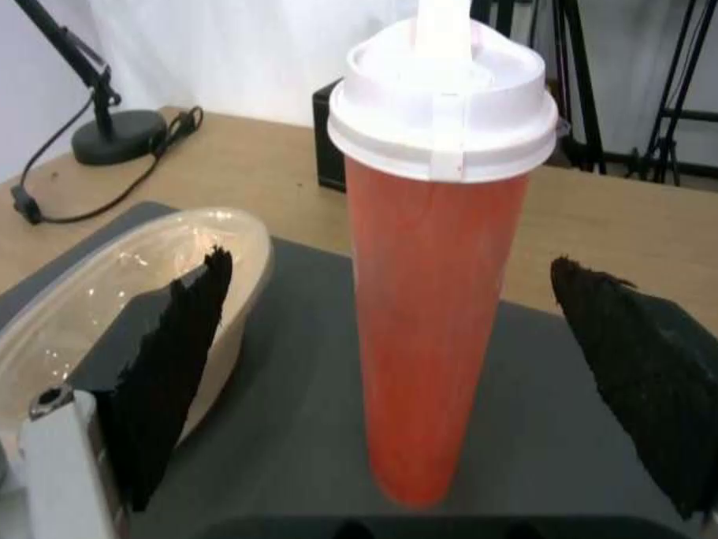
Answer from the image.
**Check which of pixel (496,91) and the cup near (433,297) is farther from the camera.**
cup near (433,297)

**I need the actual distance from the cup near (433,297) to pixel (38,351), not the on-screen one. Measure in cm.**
25.8

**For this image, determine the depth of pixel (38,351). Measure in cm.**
24.5

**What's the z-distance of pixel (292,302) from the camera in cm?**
35.4

